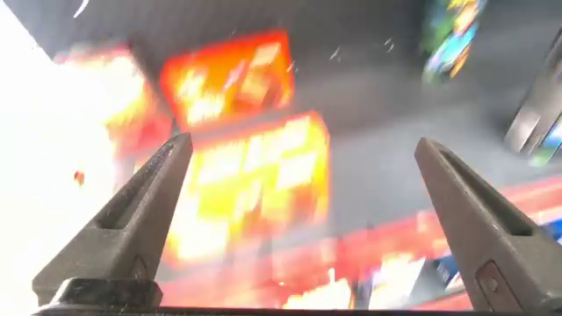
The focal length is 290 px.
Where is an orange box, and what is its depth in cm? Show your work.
Pixel: (226, 82)
Opposite edges: (167, 96), (290, 66)
Span in pixels = √((290 − 167)² + (96 − 66)²) = 127 px
True span ≈ 18.1 cm
Depth = focal length × true span / span in pixels = 290 × 18.1 / 127 = 41.3 cm
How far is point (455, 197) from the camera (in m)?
0.089
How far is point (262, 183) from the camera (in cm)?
24.6
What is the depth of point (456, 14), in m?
0.380
